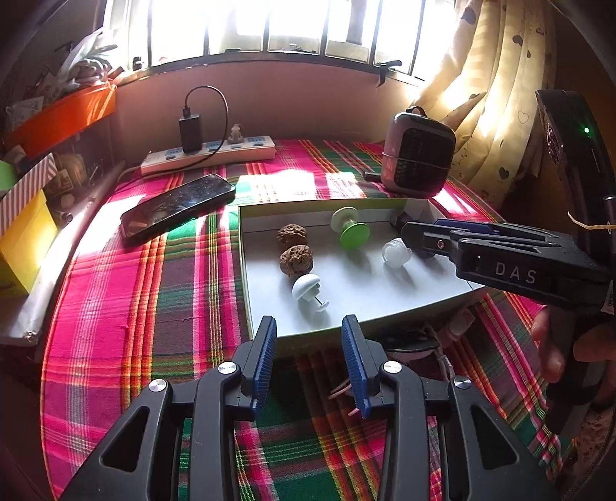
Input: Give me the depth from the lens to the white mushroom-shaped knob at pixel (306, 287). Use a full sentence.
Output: Looking through the camera, the white mushroom-shaped knob at pixel (306, 287) is about 17.9 centimetres away.
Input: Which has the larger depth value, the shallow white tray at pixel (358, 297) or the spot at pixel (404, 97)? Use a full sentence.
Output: In this photo, of the shallow white tray at pixel (358, 297) and the spot at pixel (404, 97), the more distant one is the spot at pixel (404, 97).
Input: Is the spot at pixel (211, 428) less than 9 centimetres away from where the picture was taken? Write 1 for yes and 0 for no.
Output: 1
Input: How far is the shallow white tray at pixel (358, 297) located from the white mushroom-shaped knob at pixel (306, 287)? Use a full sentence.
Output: The distance separating the shallow white tray at pixel (358, 297) and the white mushroom-shaped knob at pixel (306, 287) is roughly 5.5 centimetres.
